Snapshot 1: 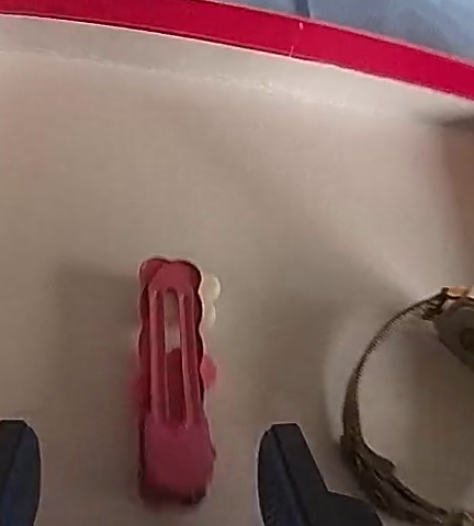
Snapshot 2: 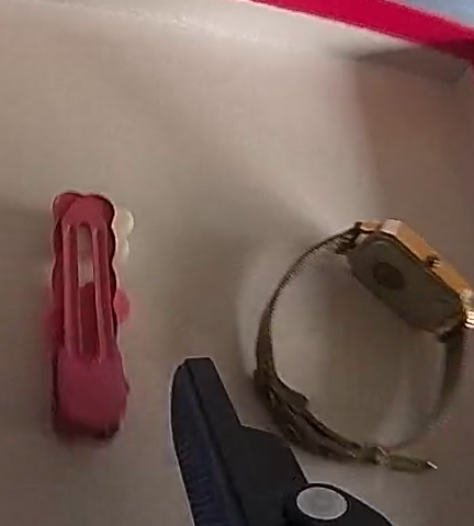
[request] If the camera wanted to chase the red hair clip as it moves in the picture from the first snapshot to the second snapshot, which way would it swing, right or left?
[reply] Left.
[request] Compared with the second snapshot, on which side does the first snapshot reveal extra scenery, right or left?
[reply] Left.
